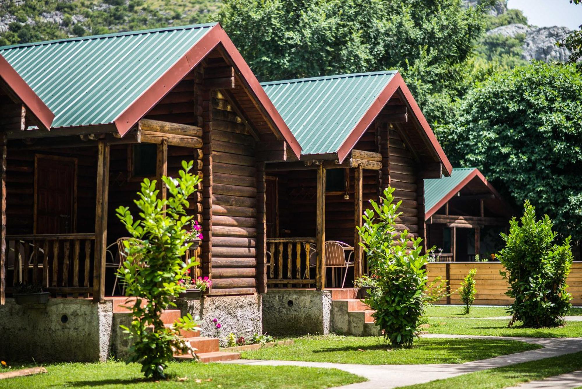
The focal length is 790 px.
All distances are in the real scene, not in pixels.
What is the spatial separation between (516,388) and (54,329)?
7611mm

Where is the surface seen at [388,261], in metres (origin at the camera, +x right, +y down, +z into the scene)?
(1.83, 1.25, 14.77)

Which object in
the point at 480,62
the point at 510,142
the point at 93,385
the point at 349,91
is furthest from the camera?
the point at 480,62

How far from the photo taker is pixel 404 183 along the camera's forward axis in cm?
2175

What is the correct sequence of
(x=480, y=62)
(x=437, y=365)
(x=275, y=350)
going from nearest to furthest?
(x=437, y=365), (x=275, y=350), (x=480, y=62)

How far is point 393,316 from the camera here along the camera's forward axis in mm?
14805

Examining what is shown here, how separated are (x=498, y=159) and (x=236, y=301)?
21.7m

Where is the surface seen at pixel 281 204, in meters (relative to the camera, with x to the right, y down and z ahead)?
(-0.27, 0.27, 21.62)

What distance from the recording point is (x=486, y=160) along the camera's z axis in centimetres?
3534

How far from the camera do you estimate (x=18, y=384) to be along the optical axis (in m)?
10.5

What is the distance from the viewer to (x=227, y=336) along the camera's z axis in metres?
15.8

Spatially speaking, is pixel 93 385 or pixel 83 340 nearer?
pixel 93 385

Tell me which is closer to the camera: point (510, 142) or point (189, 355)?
point (189, 355)

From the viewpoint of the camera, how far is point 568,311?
66.9 ft

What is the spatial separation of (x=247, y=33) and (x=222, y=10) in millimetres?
6439

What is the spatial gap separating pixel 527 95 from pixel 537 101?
0.61m

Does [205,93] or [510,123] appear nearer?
[205,93]

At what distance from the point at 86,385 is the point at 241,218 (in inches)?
270

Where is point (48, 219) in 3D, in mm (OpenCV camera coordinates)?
(-4909, 501, 15992)

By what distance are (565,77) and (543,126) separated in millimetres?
2806

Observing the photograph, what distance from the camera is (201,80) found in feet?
51.8

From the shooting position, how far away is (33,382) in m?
10.6

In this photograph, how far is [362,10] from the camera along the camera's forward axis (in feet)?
136
